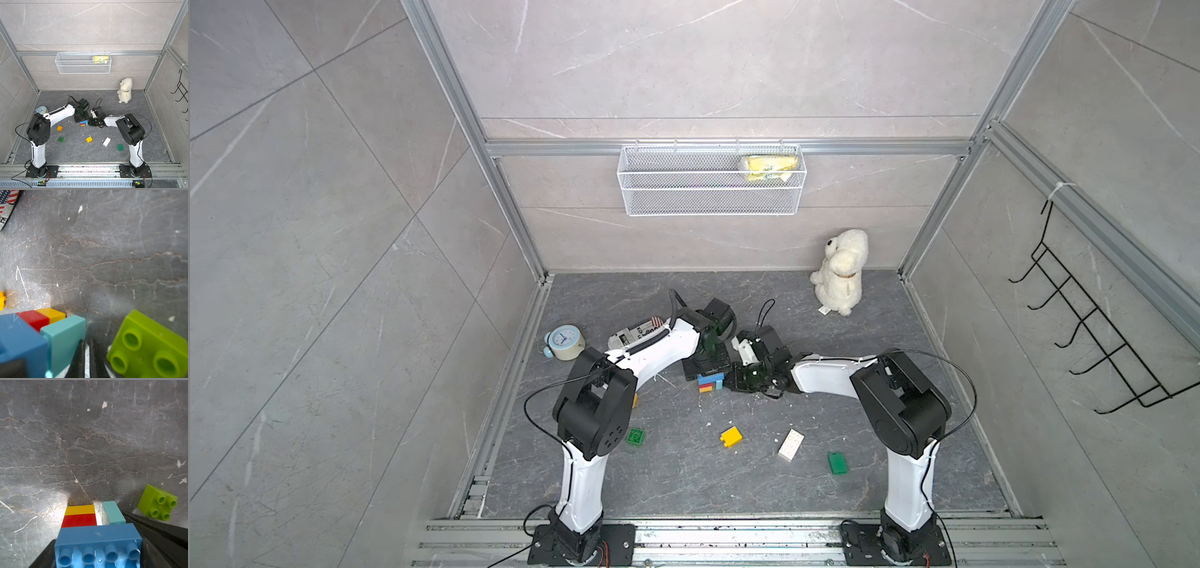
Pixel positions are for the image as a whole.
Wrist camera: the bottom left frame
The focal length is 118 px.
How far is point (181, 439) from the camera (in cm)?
13.8
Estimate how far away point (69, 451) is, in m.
0.121
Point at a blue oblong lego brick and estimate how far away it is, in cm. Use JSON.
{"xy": [98, 543], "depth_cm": 7.8}
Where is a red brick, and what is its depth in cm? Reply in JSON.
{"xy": [79, 520], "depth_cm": 10.9}
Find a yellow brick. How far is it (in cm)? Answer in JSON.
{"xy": [79, 509], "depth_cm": 12.6}
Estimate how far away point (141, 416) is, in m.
0.123
